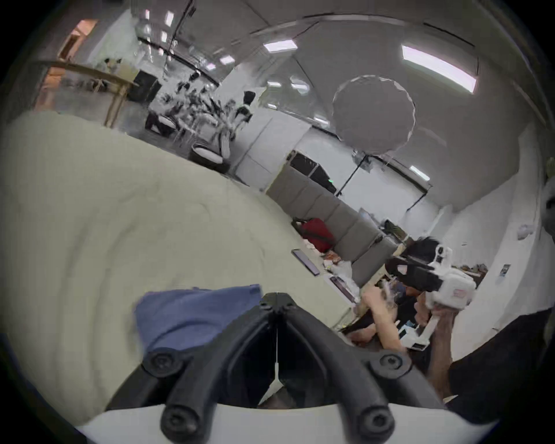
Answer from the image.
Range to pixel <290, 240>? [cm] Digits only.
87.1
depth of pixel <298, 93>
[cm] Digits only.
683.6
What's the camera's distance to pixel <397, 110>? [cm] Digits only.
97.7
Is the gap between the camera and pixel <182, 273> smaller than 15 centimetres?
No.
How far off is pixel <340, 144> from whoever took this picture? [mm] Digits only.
6758
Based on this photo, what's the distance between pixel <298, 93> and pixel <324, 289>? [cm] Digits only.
940.5
